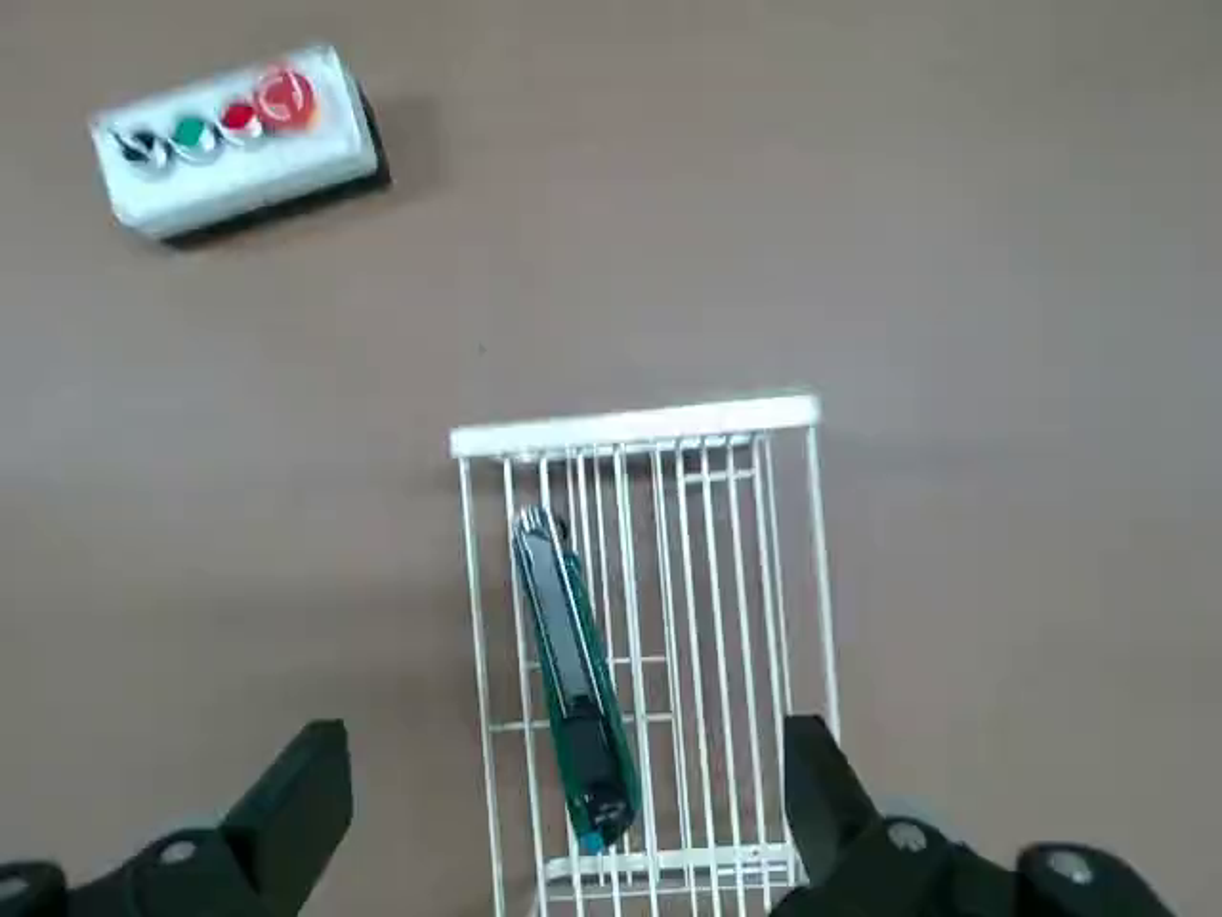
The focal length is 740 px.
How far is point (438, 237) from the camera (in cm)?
53.5
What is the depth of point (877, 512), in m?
0.516
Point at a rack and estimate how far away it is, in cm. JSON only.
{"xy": [642, 432], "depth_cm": 34.8}
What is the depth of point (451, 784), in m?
0.524
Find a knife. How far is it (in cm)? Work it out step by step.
Pixel: (571, 673)
Edge pixels: (538, 505), (613, 844)
Size in pixels = √((613 - 538)² + (844 - 505)²) = 347 px
Real size ≈ 20.4 cm
Depth = focal length · real size / size in pixels = 740 · 20.4 / 347 = 43.5 cm
